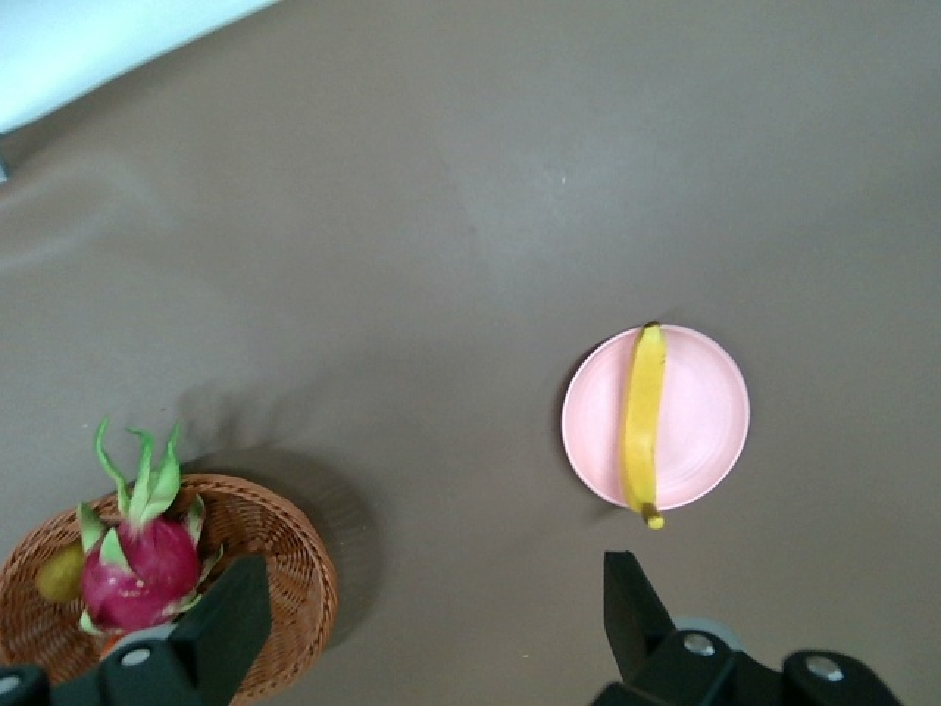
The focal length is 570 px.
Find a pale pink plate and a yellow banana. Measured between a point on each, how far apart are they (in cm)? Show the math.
Pale pink plate: at (703, 403), depth ≈ 60.2 cm
Yellow banana: at (644, 375), depth ≈ 57.4 cm
Gap across the image ≈ 7.8 cm
Depth gap = 60.2 − 57.4 = 2.8 cm
Straight-line distance = √(gap across the image² + depth gap²) = √(7.8² + 2.8²) = 8.3 cm
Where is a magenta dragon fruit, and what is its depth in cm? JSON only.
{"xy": [144, 572], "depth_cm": 49.3}
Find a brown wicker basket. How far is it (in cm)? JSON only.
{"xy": [253, 521], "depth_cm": 58.6}
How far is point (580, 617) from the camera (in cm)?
63.8
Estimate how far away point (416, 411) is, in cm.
60.1
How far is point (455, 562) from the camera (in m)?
0.624
